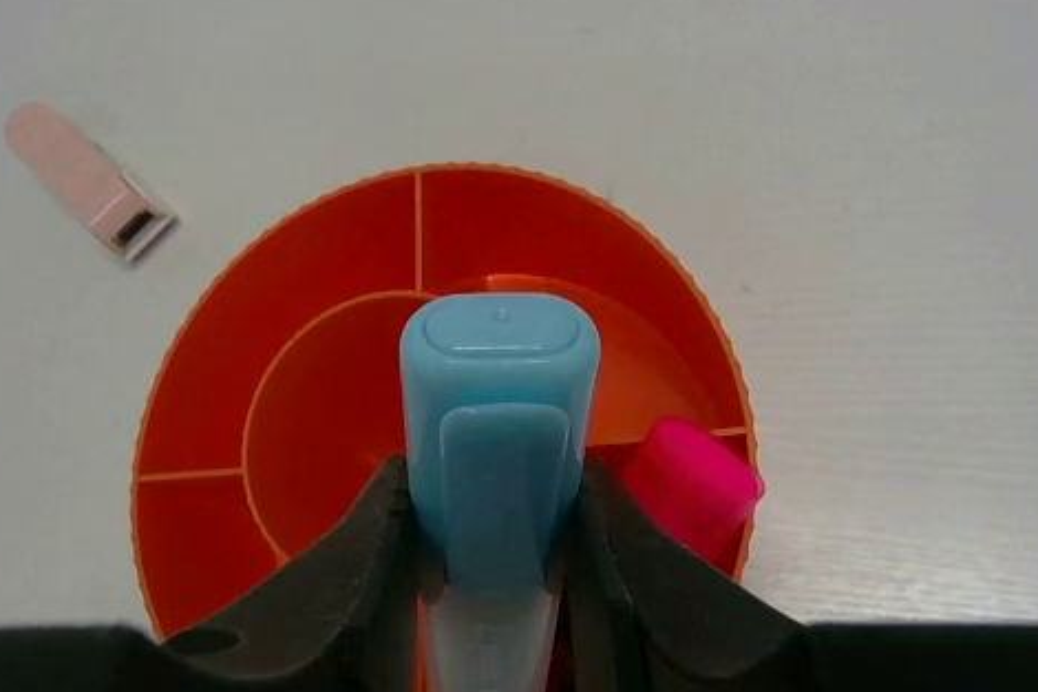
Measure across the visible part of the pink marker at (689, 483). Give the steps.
Actual span ≈ 2.7 cm
Edges: (640, 447), (747, 525)
Span in the image = sqrt((747 - 640)^2 + (525 - 447)^2) = 132 px
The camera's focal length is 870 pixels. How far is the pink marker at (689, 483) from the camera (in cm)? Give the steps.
Distance from the camera = focal length * actual span / span in the image = 870 * 2.7 / 132 = 17.8 cm
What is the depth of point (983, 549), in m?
0.249
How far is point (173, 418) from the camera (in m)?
0.219
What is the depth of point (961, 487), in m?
0.256
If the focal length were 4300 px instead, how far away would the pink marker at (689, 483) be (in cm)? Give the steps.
Distance from the camera = focal length * actual span / span in the image = 4300 * 2.7 / 132 = 88.0 cm
